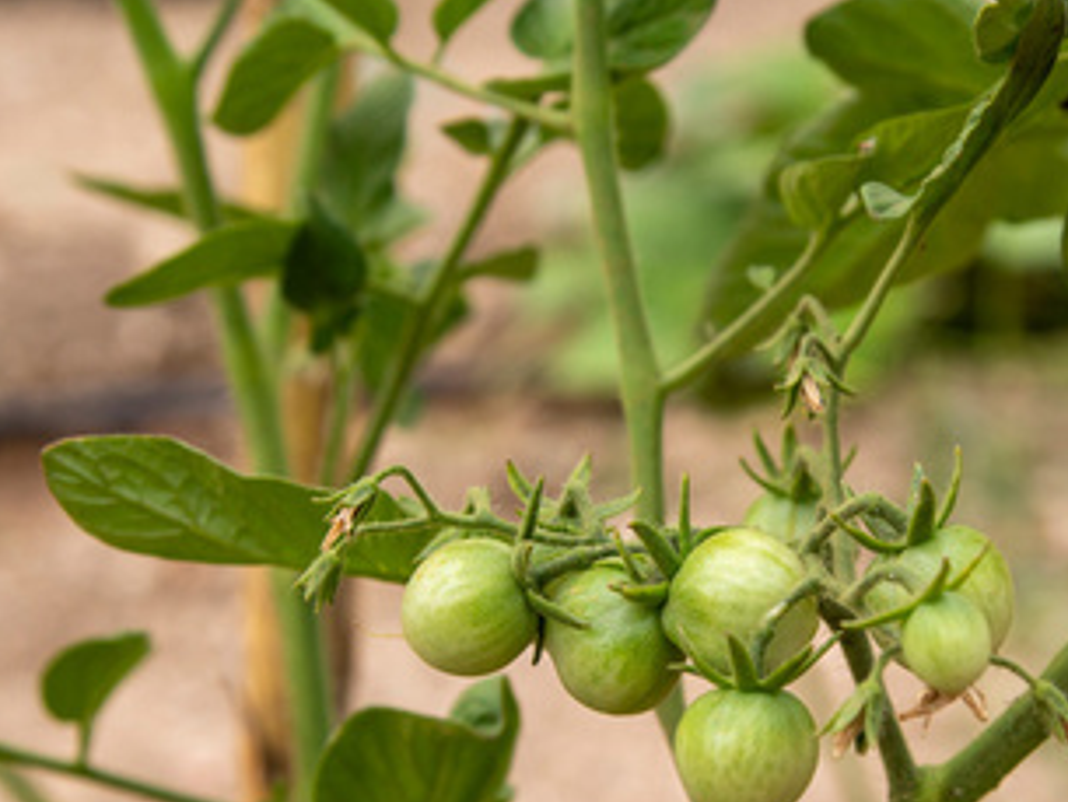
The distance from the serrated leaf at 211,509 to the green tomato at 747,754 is 10.3cm.
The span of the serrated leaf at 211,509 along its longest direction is 6.4cm.
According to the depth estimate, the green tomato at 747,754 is 52.4cm from the camera.
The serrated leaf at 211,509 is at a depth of 55.5cm.
